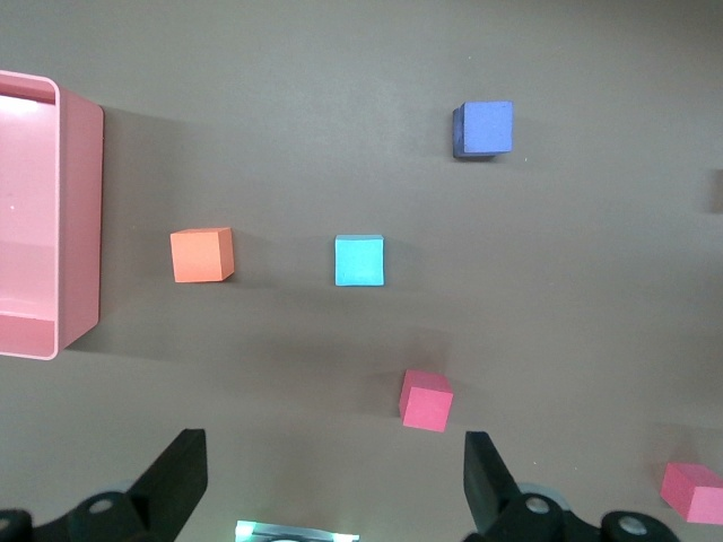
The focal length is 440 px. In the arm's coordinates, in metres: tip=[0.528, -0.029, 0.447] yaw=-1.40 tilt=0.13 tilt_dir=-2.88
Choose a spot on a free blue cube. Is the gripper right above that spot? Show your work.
Free blue cube: at (359, 253)
Where the gripper would land: (352, 256)
Gap right in the image: about 0.009 m
Gap up in the image: about 0.004 m
Image right, in the arm's axes = (cos(yaw), sin(yaw)) = (cos(-1.40), sin(-1.40)) = (0.170, -0.985)
Image up, in the arm's axes = (-sin(yaw), cos(yaw)) = (0.985, 0.170)
Move = gap right * image right + gap up * image up = 0.009 * (0.170, -0.985) + 0.004 * (0.985, 0.170) = (0.005, -0.008) m
Target = tip + move = (0.528, -0.029) + (0.005, -0.008) = (0.533, -0.037) m
Length of the move = sqrt(0.005^2 + (-0.008)^2) = 0.009 m
Lined up (within 0.02 m)? 0.009 < 0.02, so yes
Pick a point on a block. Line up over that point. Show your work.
Block: at (201, 251)
Where the gripper would land: (352, 256)
Gap right in the image: about -0.188 m
Gap up in the image: about 0.012 m
Image right, in the arm's axes = (cos(yaw), sin(yaw)) = (cos(-1.40), sin(-1.40)) = (0.170, -0.985)
Image up, in the arm's axes = (-sin(yaw), cos(yaw)) = (0.985, 0.170)
Move = gap right * image right + gap up * image up = -0.188 * (0.170, -0.985) + 0.012 * (0.985, 0.170) = (-0.020, 0.187) m
Target = tip + move = (0.528, -0.029) + (-0.020, 0.187) = (0.508, 0.158) m
Length of the move = sqrt((-0.020)^2 + 0.187^2) = 0.188 m
Already lined up (within 0.02 m)? 0.188 >= 0.02, so no
